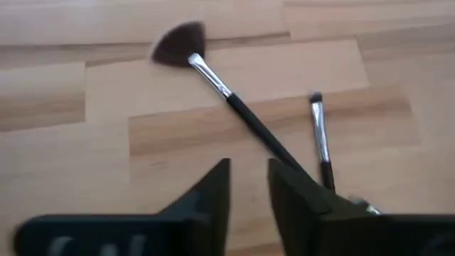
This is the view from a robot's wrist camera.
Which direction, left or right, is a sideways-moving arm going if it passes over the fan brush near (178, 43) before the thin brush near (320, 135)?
right
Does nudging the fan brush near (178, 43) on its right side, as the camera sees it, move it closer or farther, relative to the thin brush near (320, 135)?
farther
